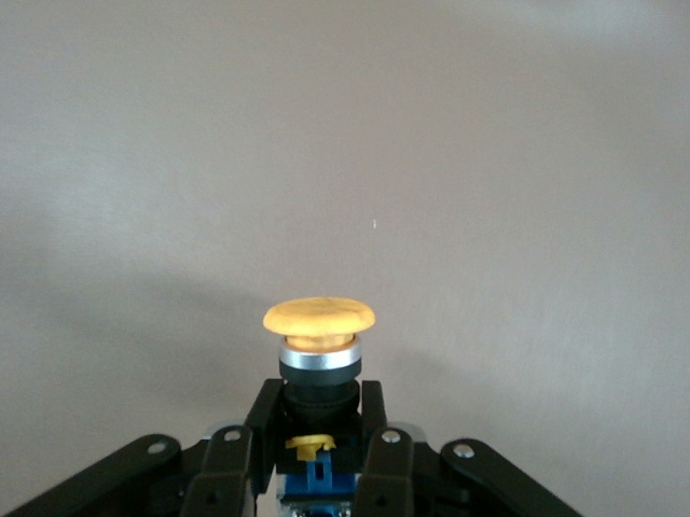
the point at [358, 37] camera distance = 31 cm
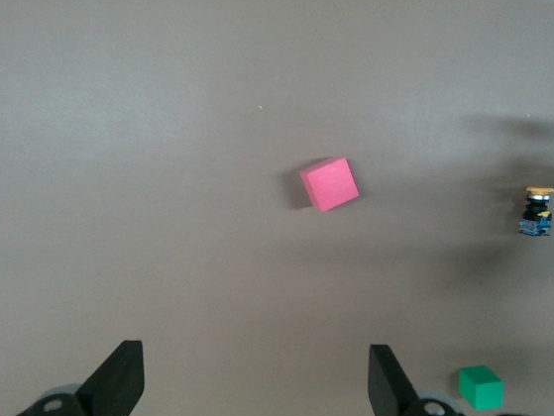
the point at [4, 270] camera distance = 57 cm
